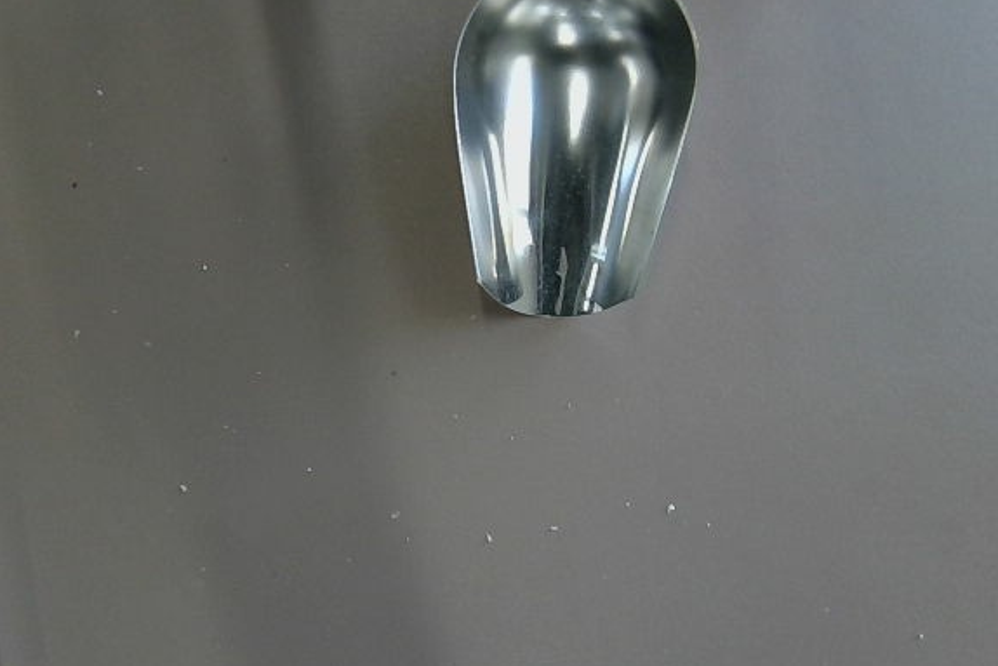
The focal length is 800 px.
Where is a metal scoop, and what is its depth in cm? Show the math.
Pixel: (574, 66)
Endpoints: (456, 99), (691, 99)
Size in the image = 691 - 456 = 235 px
Real size ≈ 9.4 cm
Depth = focal length · real size / size in the image = 800 · 9.4 / 235 = 32.0 cm
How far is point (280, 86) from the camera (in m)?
0.361
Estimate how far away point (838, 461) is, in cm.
34.9
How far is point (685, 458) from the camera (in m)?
0.351
